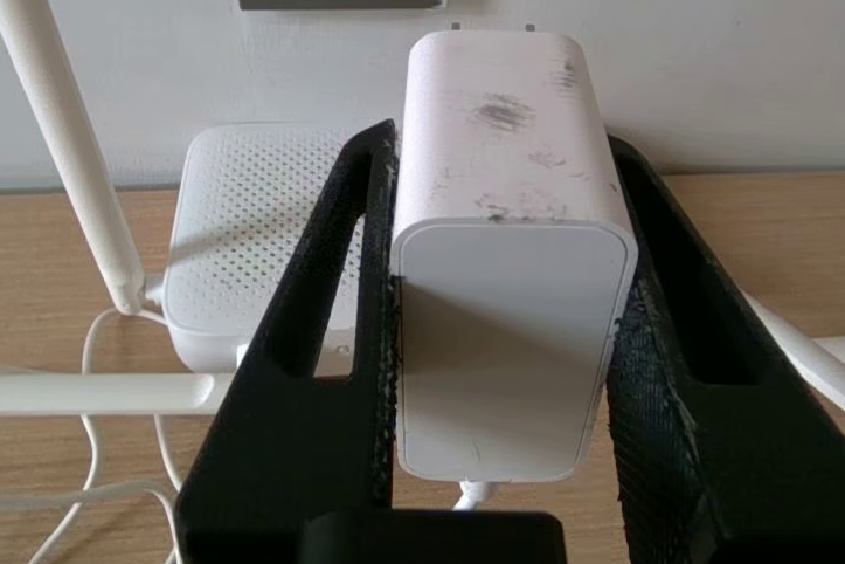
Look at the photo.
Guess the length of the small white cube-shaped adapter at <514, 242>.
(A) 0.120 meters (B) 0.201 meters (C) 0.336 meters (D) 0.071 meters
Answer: D
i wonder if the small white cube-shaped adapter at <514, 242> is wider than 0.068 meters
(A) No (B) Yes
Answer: A
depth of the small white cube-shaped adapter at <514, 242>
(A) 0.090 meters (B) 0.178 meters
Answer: A
